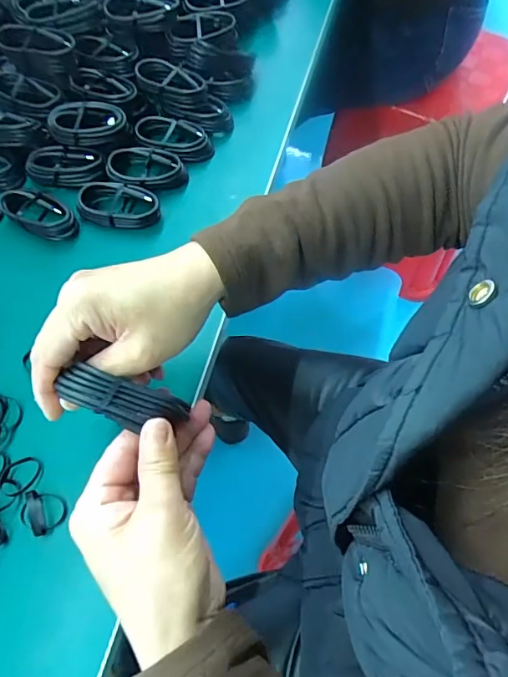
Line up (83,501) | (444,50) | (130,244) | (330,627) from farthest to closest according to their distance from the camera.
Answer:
(444,50) > (130,244) > (330,627) > (83,501)

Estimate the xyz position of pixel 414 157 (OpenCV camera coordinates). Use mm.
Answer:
(103, -117, 301)

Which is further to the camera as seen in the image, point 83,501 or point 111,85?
point 111,85

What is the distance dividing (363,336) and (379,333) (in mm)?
35

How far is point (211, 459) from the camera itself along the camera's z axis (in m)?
1.012

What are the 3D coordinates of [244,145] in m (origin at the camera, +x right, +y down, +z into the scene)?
(-0.010, -0.193, 0.466)

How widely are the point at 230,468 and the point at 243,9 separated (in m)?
0.818

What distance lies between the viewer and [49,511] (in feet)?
1.046

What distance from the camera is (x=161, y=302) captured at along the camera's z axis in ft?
0.824

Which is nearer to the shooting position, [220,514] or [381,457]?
[381,457]

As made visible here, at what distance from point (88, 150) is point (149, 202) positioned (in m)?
0.087

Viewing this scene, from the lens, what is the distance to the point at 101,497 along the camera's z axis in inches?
9.48

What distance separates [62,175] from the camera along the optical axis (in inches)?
16.68

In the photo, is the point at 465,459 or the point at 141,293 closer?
the point at 465,459

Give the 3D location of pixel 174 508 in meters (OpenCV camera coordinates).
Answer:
(-0.040, 0.085, 0.232)

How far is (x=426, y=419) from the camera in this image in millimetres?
169

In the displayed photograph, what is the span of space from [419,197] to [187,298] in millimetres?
167

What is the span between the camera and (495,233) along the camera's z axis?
17.3cm

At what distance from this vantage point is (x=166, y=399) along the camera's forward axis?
0.267m

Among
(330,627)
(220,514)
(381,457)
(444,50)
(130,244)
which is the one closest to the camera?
(381,457)

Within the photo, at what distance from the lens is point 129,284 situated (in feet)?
0.822

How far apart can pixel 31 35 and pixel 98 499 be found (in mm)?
430

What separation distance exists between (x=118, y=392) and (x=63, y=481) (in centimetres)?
11.5
